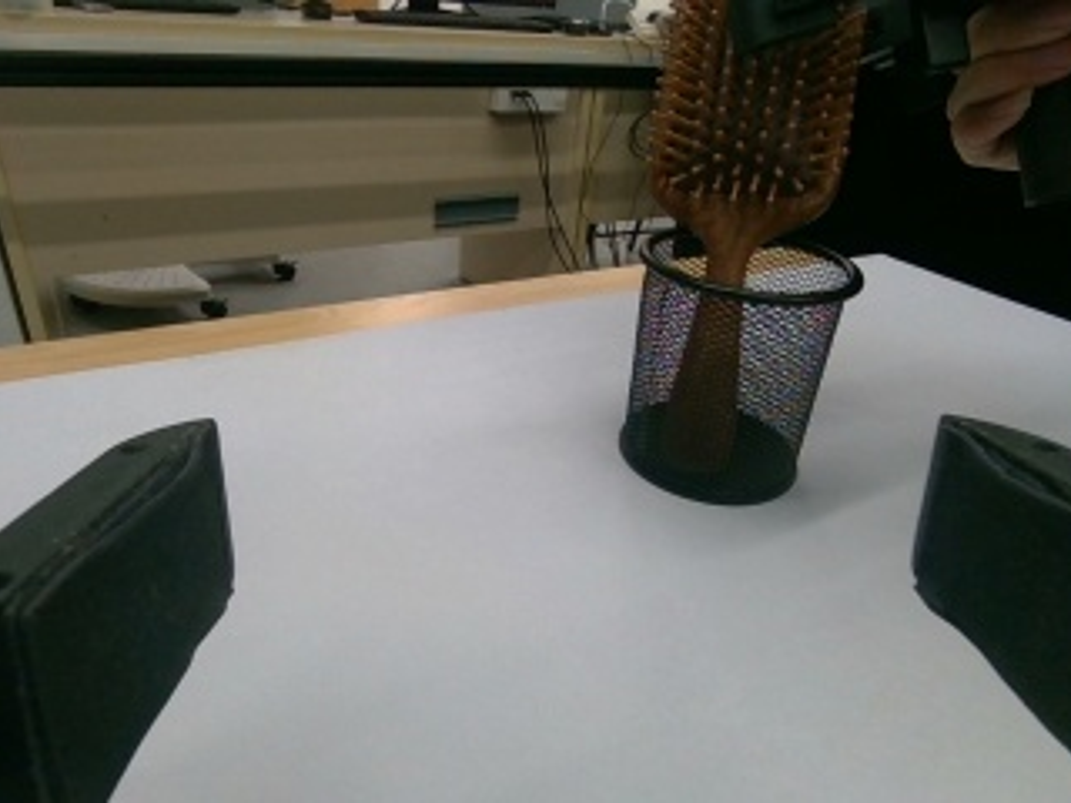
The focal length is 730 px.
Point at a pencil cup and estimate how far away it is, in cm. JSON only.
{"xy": [731, 342], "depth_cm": 28.0}
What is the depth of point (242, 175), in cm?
134.2
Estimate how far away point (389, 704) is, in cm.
21.5
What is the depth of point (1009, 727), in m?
0.219
